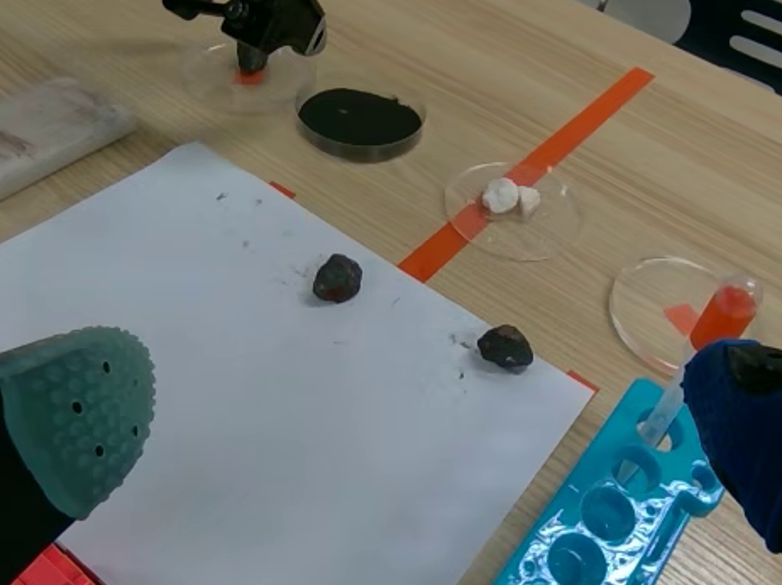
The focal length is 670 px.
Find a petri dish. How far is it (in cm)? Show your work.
Pixel: (515, 237)
Edges: (444, 200), (581, 223)
Size in the image = sqrt((581 - 444)^2 + (223 - 200)^2) = 139 px
Actual size: about 9.0 cm
Distance = focal length * actual size / size in the image = 670 * 9.0 / 139 = 43.4 cm
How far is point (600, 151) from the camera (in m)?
0.483
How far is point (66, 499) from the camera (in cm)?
9.1
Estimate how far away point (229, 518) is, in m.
0.286
